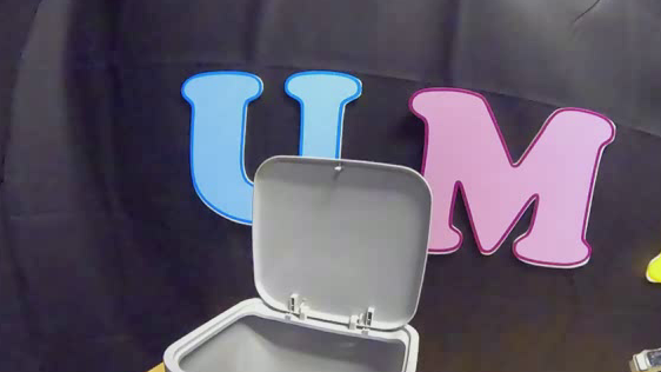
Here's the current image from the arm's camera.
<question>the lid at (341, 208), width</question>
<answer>Approximately 19.2 cm.</answer>
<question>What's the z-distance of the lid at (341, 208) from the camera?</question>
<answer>Approximately 38.6 cm.</answer>
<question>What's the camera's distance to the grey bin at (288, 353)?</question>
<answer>Approximately 45.4 cm.</answer>
